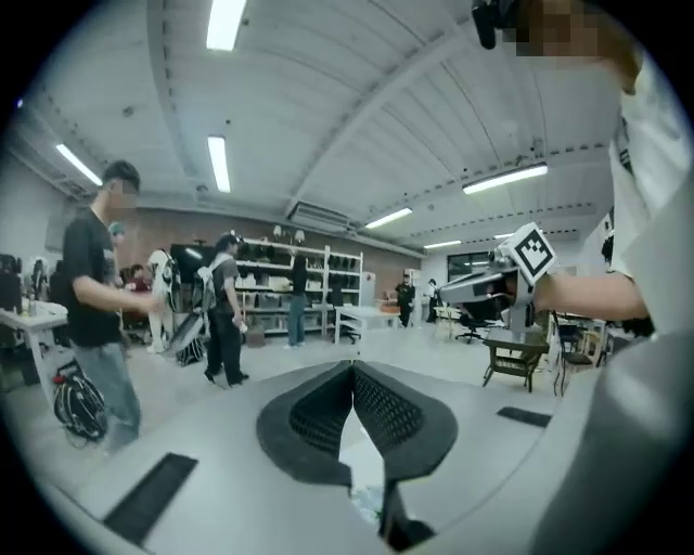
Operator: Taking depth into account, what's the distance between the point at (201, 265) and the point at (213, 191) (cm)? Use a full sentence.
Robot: The vector from the point at (201, 265) to the point at (213, 191) has a length of 159.8 centimeters.
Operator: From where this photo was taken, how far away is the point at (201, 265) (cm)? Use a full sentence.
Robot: The camera is separated from the point at (201, 265) by 258.2 centimeters.
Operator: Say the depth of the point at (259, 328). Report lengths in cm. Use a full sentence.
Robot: The point at (259, 328) has a depth from the camera of 280.4 centimeters.
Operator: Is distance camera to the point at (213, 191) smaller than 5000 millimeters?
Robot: yes
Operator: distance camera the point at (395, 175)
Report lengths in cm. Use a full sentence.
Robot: The point at (395, 175) lies at roughly 247.0 centimeters from the camera.
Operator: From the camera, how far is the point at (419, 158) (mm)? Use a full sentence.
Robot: From the lens, the point at (419, 158) is about 2013 millimeters away.
